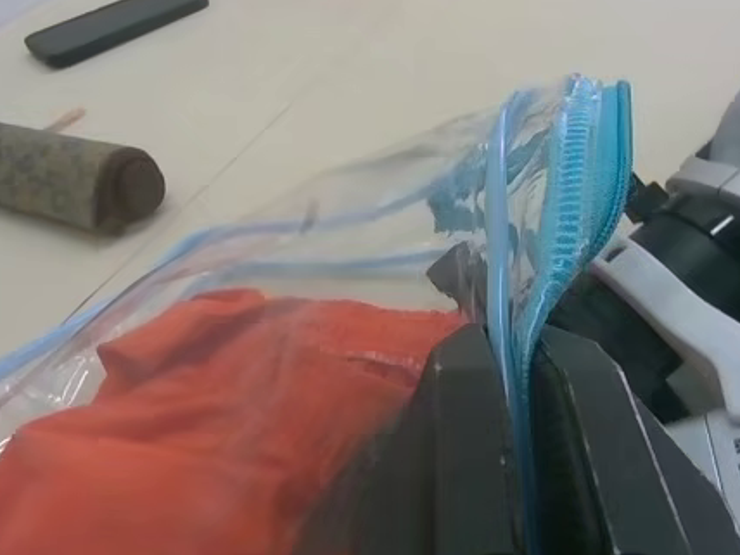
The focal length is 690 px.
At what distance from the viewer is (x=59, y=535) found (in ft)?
0.643

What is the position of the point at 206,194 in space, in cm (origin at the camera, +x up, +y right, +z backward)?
(4.7, -9.2, -39.8)

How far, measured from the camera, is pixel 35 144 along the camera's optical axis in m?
0.384

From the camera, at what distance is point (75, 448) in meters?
0.216

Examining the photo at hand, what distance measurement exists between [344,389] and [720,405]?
0.109 metres

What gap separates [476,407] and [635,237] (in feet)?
0.397

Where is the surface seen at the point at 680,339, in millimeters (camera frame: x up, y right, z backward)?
(-13, 64, -136)

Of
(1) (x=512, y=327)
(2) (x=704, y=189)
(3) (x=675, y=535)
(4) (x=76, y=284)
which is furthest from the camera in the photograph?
(4) (x=76, y=284)

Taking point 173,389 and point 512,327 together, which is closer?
point 512,327

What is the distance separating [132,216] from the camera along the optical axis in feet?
1.247

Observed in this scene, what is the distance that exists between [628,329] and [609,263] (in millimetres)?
17

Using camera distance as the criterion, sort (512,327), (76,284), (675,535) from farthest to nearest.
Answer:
(76,284) → (512,327) → (675,535)

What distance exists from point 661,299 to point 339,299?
13.2 cm

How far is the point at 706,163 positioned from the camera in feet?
0.575

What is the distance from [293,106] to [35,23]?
379 mm

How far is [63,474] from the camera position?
20.9cm

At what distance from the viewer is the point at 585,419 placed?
6.7 cm

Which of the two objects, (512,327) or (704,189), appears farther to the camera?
(704,189)

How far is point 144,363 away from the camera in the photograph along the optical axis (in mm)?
239

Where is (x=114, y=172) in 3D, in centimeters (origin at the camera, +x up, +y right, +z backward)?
(5.4, -13.0, -36.4)

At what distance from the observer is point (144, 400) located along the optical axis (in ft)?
0.747

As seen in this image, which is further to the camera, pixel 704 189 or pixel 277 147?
pixel 277 147
